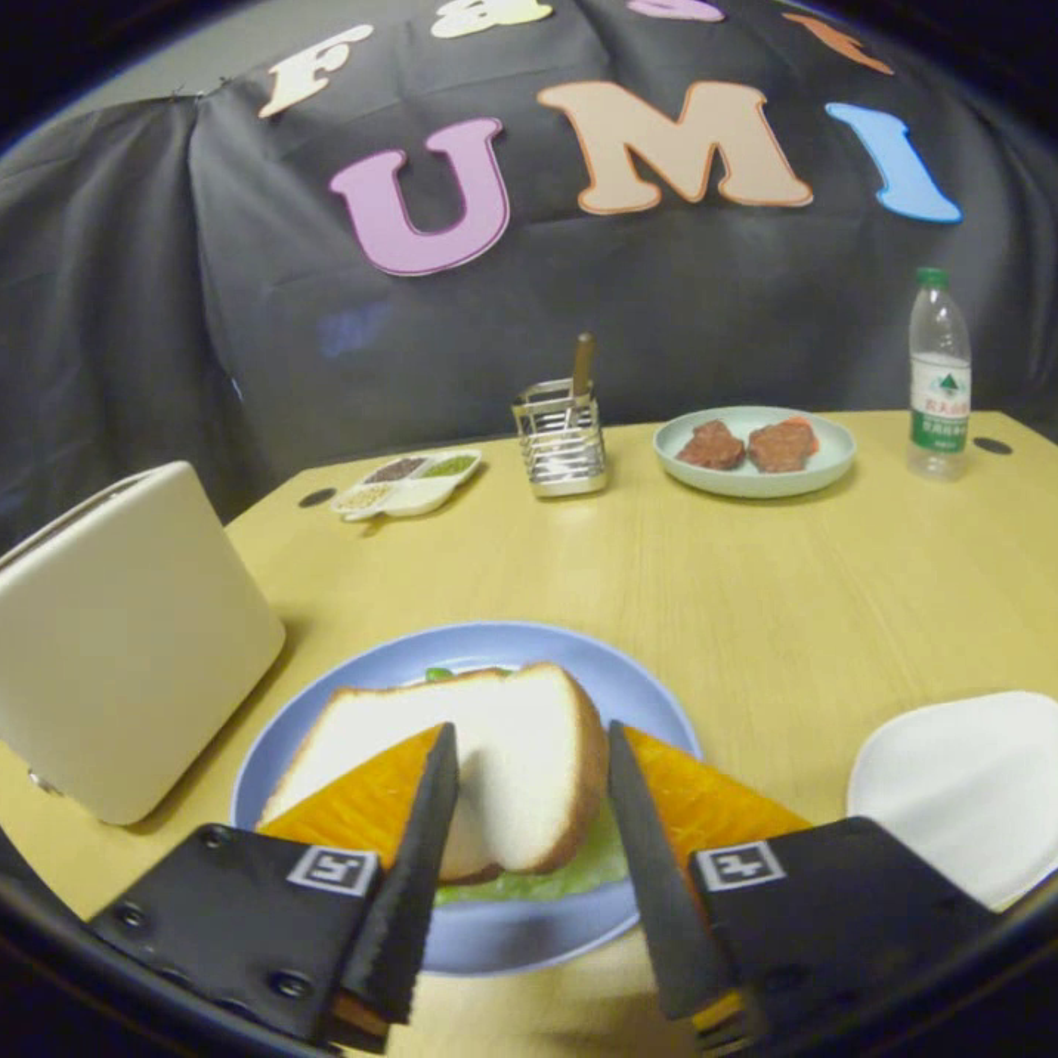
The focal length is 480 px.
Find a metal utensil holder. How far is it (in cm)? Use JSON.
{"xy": [560, 435], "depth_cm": 46.2}
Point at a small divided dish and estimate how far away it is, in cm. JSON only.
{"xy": [408, 485], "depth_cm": 55.7}
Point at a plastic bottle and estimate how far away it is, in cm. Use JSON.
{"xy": [939, 376], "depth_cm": 30.0}
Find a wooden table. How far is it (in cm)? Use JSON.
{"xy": [840, 585], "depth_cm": 27.0}
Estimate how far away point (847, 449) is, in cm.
40.3
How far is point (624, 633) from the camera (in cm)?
27.9
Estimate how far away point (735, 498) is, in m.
0.406
